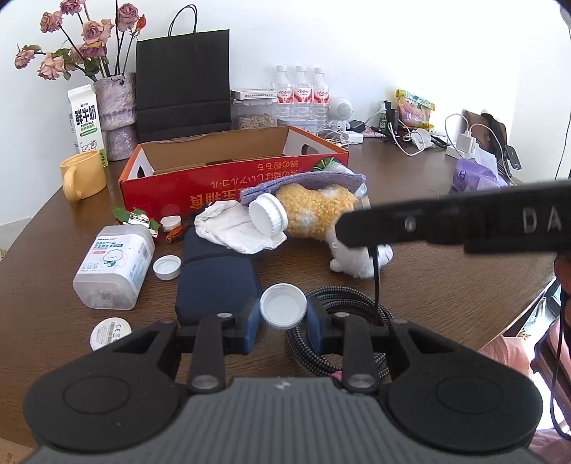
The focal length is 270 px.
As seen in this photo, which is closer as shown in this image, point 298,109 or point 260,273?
point 260,273

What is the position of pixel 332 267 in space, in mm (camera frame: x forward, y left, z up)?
(259, -48, -28)

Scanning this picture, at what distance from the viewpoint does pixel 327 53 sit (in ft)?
2.312

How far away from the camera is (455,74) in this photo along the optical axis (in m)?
0.843

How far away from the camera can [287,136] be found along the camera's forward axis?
0.560m

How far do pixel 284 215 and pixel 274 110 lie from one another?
0.569 metres

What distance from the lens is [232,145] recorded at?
52.7cm

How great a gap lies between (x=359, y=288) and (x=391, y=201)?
0.727 feet

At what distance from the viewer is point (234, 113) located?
26.86 inches

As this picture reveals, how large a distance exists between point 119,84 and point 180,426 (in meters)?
0.740

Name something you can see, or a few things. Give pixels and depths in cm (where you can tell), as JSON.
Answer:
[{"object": "clear plastic jar", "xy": [114, 264]}, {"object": "brown counter", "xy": [446, 250]}, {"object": "white bottle cap", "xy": [283, 305], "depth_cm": 13.7}, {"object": "red cardboard box", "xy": [232, 178], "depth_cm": 33.4}, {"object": "white-capped bottle", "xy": [268, 214], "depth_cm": 23.5}, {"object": "white cloth", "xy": [236, 228], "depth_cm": 25.9}]

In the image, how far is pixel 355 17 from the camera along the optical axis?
2.120 ft

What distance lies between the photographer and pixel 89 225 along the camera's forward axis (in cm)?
33.1

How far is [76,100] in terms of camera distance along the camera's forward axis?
0.436 metres

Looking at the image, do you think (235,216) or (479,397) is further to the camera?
(235,216)

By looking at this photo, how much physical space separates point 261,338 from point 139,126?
0.650 metres

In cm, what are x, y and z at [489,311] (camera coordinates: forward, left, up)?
(20.8, -21.4, -7.6)

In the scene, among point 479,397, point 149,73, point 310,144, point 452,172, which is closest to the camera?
point 479,397
